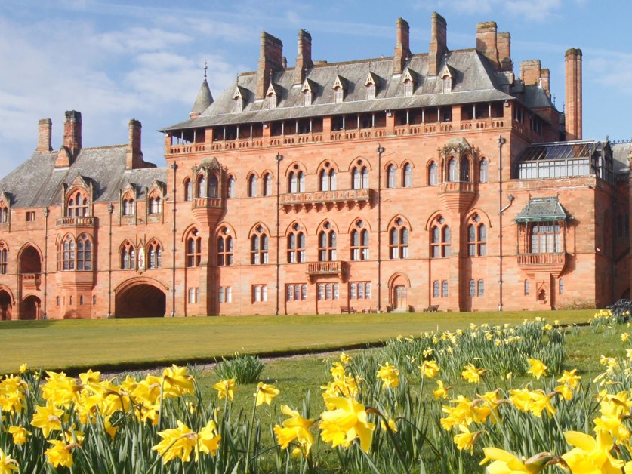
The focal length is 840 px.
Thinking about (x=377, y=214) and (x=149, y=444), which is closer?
(x=149, y=444)

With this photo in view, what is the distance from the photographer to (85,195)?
180 feet

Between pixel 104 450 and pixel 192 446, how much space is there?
0.39 m

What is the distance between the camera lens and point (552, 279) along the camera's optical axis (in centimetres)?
3971

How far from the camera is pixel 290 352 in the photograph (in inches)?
569

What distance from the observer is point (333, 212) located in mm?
45888

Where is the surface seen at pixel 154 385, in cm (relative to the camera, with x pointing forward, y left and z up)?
(399, 72, -68)

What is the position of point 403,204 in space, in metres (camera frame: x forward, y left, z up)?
(44.03, -4.57, 1.70)

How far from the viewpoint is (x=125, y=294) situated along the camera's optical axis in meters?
52.5

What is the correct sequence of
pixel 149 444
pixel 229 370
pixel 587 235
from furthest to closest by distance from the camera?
pixel 587 235, pixel 229 370, pixel 149 444

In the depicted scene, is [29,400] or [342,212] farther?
[342,212]

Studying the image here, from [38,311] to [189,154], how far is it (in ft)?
48.4

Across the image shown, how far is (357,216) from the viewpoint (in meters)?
45.4

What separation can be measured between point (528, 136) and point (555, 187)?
17.1ft

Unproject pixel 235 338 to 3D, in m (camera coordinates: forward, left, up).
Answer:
(19.34, 1.74, -2.28)

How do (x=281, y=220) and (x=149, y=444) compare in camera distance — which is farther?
(x=281, y=220)

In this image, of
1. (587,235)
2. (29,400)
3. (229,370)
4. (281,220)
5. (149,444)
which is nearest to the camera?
(149,444)

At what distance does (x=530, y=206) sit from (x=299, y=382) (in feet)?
109

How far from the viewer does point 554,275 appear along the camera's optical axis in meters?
39.6

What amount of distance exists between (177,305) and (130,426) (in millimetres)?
46265

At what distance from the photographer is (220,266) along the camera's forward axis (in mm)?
49087

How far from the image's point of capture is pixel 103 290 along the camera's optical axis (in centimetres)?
5279

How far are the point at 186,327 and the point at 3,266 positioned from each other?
3065 cm
